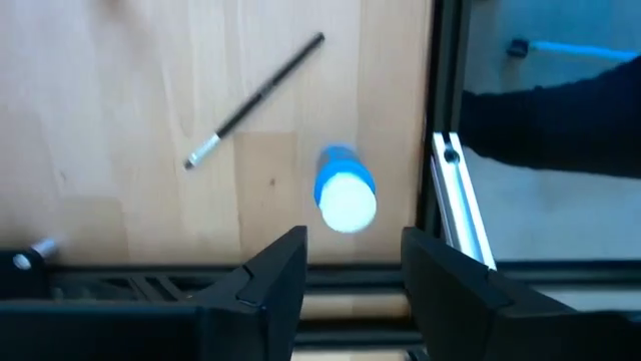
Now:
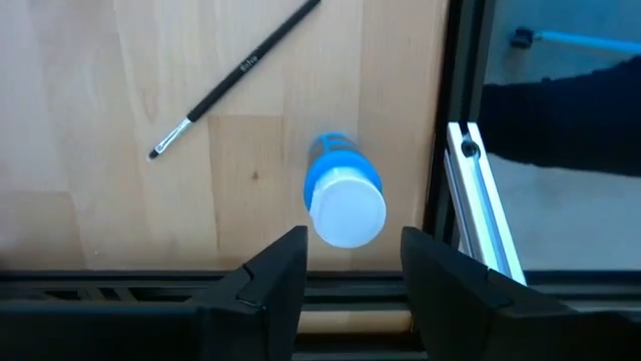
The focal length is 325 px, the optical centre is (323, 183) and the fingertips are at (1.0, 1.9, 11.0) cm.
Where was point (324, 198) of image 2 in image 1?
[328, 199]
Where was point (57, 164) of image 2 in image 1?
[109, 174]
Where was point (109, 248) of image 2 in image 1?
[150, 244]
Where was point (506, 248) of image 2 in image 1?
[480, 241]
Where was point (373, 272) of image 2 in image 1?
[373, 263]
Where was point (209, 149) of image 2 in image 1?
[234, 160]
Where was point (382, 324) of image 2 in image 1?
[383, 308]
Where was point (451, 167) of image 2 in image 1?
[436, 172]
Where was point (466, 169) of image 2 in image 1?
[448, 174]
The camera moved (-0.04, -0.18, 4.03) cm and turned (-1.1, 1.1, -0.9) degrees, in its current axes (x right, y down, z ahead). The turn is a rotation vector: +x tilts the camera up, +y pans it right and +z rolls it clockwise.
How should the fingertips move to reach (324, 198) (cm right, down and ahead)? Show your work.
Match in image 1: (328, 199)
Lens distortion: small
With the camera's turn undone = (328, 199) rotated by (1.1, -1.1, 0.9) degrees = (322, 193)
Parallax in y = 193 - 198 = -5 px, too small to triangulate
Depth by eye ≈ 11.5 cm
Right of the camera = (x - centre x) · depth / focal length = (324 - 323) · 11.5 / 325 = 0.0 cm
Down from the camera = (y - centre y) · depth / focal length = (198 - 183) · 11.5 / 325 = 0.5 cm
From the fingertips = (right, down, depth) - fingertips = (0.0, 0.5, 11.5) - (1.0, 1.9, 11.0) = (-1.0, -1.4, 0.5) cm
If I closed now, would that point be between the fingertips? maybe
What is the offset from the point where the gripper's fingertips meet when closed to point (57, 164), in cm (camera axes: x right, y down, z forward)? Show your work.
Match in image 1: (109, 174)
Lens distortion: small
With the camera's turn undone = (109, 174) rotated by (1.1, -1.1, 0.9) degrees = (100, 164)
Parallax in x = 100 - 57 = 43 px
Pixels from centre = 100 - 323 = -223 px
Depth = (focal length · move right - pixels from centre · move ahead) / parallax = (325 · (-0.04) - (-223) · 4.03) / 43 = (-13 - (-898.69)) / 43 = 885.69 / 43 = 20.6 cm
Right of the camera ≈ -17.1 cm
Down from the camera ≈ -1.2 cm
From the fingertips = (right, down, depth) - fingertips = (-17.1, -1.2, 20.6) - (1.0, 1.9, 11.0) = (-18.1, -3.1, 9.6) cm
If I closed now, would that point be between the fingertips? no
